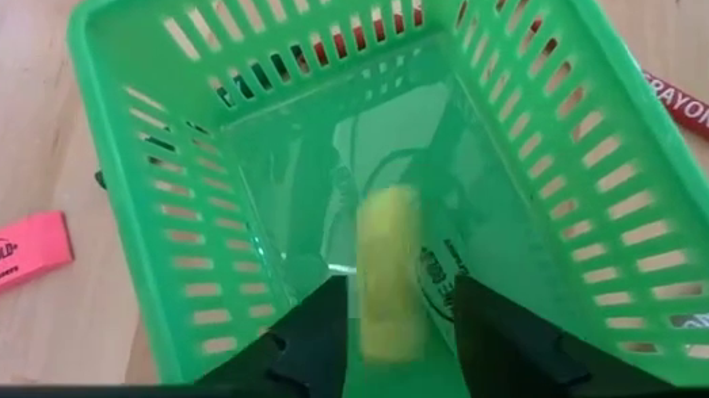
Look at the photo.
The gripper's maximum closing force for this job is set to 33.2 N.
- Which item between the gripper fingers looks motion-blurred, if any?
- The yellow object
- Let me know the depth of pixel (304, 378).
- 5.9cm
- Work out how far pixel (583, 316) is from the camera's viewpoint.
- 12.8cm
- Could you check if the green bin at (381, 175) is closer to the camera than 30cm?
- yes
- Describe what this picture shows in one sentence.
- A green plastic basket with slotted sides sits on a wooden surface, with a blurry yellow object held between dark gripper fingers over it, a pink eraser-like block to the left and a red crayon to the right.
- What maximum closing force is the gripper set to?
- The gripper's maximum closing force is set to 33.2 N.
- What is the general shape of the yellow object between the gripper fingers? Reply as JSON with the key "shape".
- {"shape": "elongated block"}
